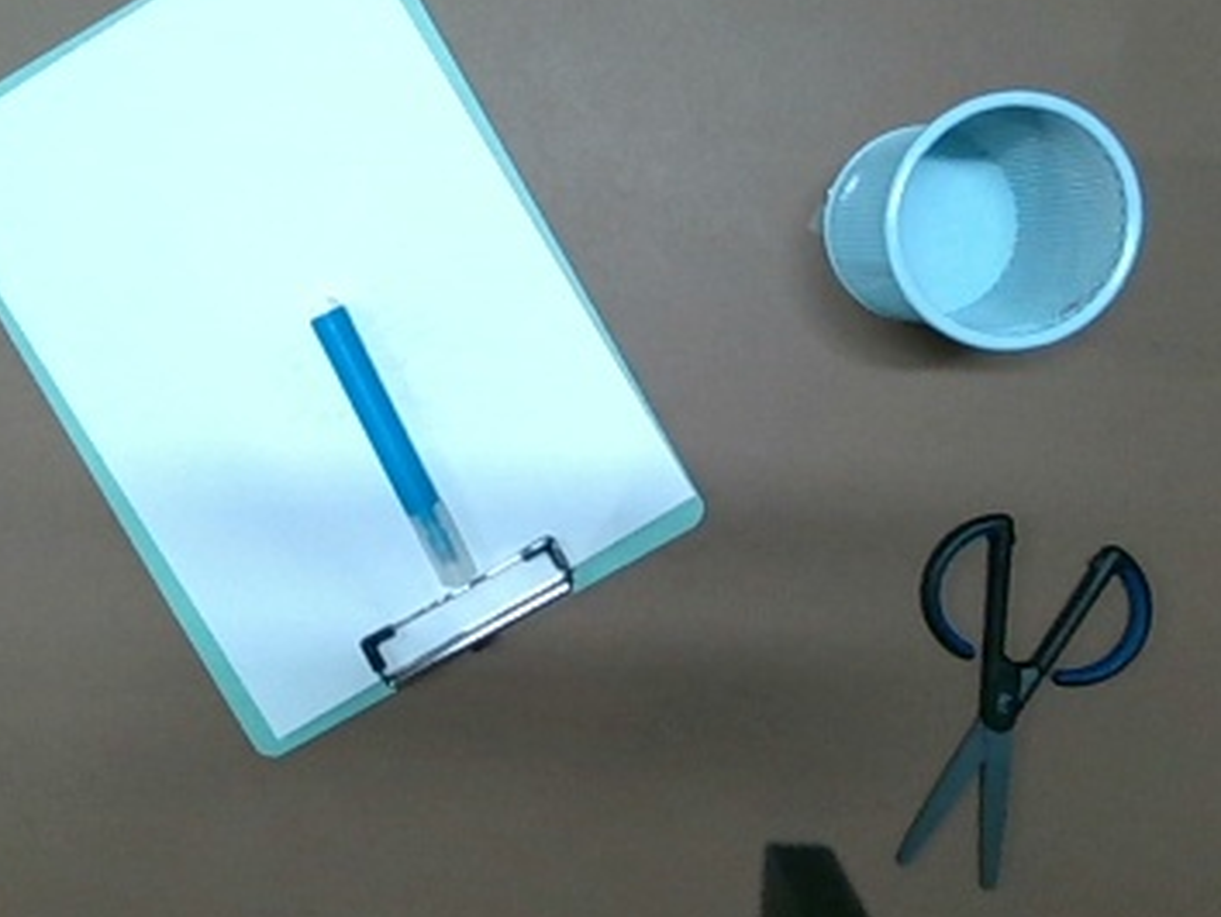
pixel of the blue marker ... 381,429
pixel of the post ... Not in this picture.
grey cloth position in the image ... No grey cloth visible.
